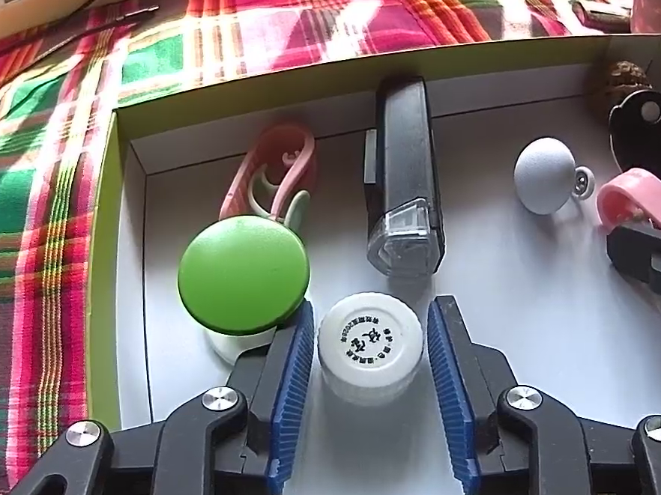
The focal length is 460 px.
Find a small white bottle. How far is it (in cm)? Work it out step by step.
Position in the image: (369, 347)
Endpoints: (318, 339), (421, 359)
Size in the image = sqrt((421 - 318)^2 + (359 - 339)^2) = 105 px
Real size ≈ 2.6 cm
Distance from the camera = focal length * real size / size in the image = 460 * 2.6 / 105 = 11.4 cm
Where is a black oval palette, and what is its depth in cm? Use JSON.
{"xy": [653, 137], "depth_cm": 16.0}
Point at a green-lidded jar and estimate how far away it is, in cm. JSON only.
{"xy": [244, 273], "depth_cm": 10.8}
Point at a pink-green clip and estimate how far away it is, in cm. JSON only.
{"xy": [273, 171], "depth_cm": 15.0}
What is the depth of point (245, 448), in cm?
7.1
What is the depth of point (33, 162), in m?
0.174
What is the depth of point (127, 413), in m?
0.095
